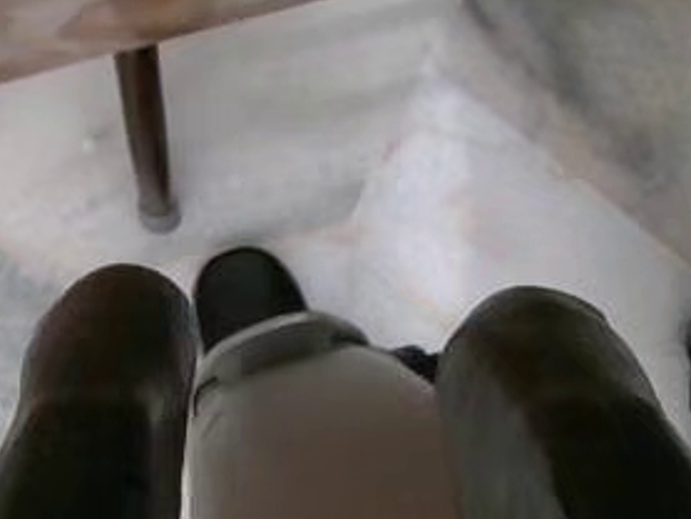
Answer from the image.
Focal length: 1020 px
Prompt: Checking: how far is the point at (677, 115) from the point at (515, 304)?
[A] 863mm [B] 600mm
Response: B

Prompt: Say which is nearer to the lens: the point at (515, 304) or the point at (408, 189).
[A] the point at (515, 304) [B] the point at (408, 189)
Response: A

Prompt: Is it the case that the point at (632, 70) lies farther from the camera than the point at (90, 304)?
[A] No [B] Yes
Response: B

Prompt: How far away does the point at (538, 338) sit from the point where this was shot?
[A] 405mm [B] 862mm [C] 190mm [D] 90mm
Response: D

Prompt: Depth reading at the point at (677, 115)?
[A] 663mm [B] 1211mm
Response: A

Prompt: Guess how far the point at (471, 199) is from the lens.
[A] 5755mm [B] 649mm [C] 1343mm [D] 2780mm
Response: B

